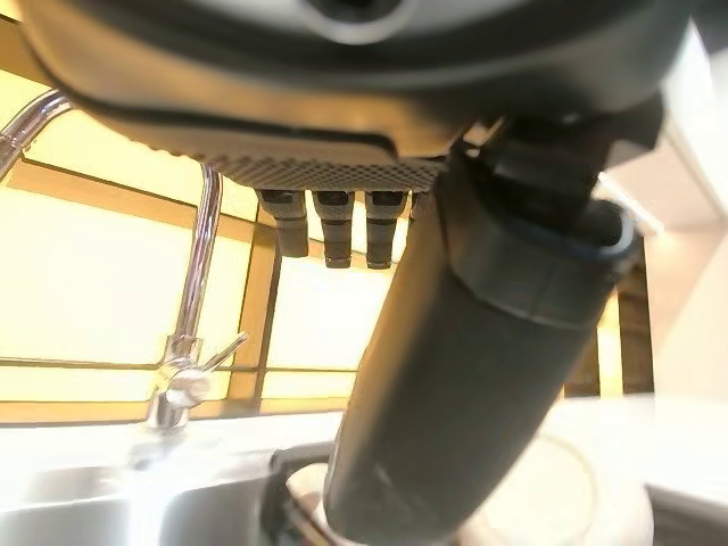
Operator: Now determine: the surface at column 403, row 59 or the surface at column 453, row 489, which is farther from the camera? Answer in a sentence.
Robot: Between the surface at column 403, row 59 and the surface at column 453, row 489, the more distant from the lens is the surface at column 453, row 489.
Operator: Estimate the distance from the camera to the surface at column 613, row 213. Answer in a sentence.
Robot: Looking through the camera, the surface at column 613, row 213 is about 5.3 cm away.
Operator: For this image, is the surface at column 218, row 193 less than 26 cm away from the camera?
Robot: no
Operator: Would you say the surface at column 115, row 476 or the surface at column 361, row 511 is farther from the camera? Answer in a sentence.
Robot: Between the surface at column 115, row 476 and the surface at column 361, row 511, the object deeper in the scene is the surface at column 115, row 476.
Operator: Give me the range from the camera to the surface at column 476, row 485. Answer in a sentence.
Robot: From where the picture was taken, the surface at column 476, row 485 is about 7.2 cm away.
